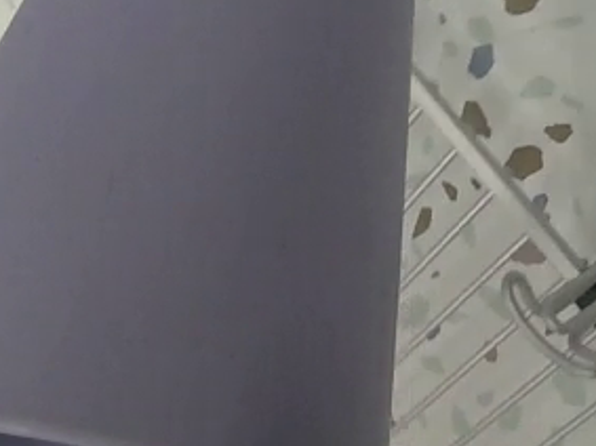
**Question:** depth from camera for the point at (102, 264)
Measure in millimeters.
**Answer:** 107 mm, roughly.

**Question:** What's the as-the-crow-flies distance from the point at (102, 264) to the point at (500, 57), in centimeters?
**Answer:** It's about 29.7 cm.

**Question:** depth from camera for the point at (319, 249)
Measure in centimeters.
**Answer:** Around 12.0 cm.

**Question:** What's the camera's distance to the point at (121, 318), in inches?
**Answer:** Looks like 4.1 in.

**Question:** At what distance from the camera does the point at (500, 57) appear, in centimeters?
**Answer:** Roughly 37.0 cm from the viewpoint.

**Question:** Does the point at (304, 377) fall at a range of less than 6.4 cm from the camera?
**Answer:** No

